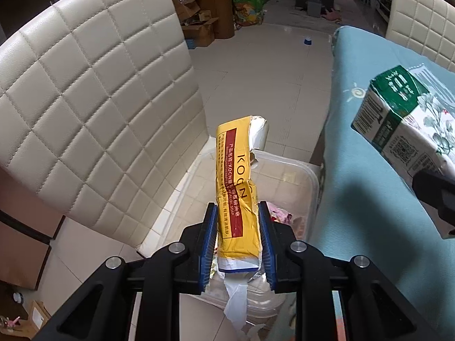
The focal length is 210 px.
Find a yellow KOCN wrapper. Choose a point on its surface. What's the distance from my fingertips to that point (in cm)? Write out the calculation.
Where the fingertips would meet: at (236, 209), depth: about 13.1 cm
Yellow KOCN wrapper: at (239, 242), depth: about 9.3 cm
Forward = object depth - fingertip depth = 9.3 - 13.1 = -3.8 cm
Right of the fingertips: about 0.2 cm
Down from the fingertips: about 0.7 cm
Total distance = sqrt(forward^2 + right^2 + down^2) = sqrt((-3.8)^2 + 0.2^2 + 0.7^2) = 3.9 cm
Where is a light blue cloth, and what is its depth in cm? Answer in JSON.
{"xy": [370, 215], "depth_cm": 16.3}
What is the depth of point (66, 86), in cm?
20.5
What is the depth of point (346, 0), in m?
3.232
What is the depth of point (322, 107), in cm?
131.4
